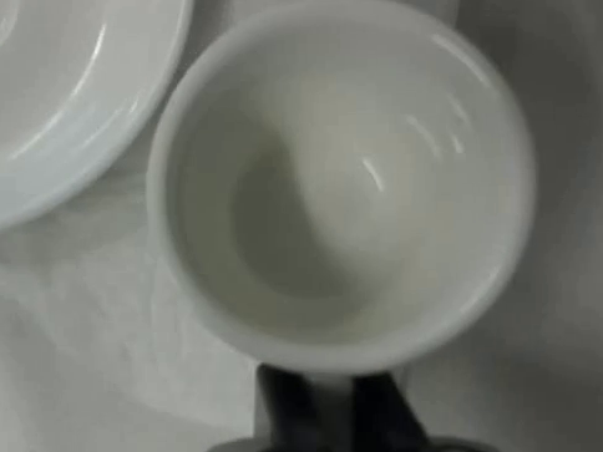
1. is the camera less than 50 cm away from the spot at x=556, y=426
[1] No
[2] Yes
2
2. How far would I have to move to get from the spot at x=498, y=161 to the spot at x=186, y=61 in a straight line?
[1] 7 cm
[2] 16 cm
1
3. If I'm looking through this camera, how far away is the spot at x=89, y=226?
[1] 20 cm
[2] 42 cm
1
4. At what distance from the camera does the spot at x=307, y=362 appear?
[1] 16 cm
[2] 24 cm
1
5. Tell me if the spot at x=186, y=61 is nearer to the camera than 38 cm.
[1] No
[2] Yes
2
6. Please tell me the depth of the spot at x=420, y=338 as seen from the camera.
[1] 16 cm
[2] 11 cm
1
